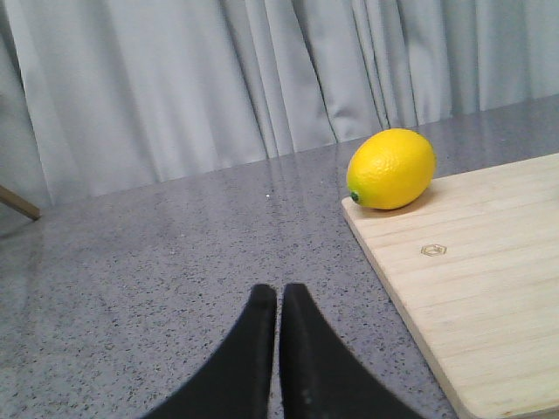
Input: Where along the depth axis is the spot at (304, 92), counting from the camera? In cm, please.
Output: The spot at (304, 92) sits about 71.3 cm away.
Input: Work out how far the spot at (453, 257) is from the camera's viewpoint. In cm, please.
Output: The spot at (453, 257) sits about 29.1 cm away.
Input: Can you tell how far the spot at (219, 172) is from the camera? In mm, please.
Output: It's roughly 722 mm from the lens.
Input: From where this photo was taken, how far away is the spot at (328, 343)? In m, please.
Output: Approximately 0.084 m.
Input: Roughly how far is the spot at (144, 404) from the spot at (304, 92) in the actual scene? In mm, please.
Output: 557 mm or so.
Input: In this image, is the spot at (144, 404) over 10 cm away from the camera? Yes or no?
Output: Yes.
